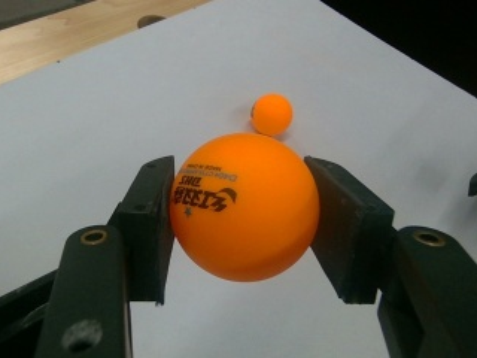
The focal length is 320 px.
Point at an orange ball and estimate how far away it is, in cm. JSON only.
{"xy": [243, 206], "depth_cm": 8.1}
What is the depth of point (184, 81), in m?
0.35
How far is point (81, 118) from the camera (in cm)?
30.0
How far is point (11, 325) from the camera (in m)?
0.06
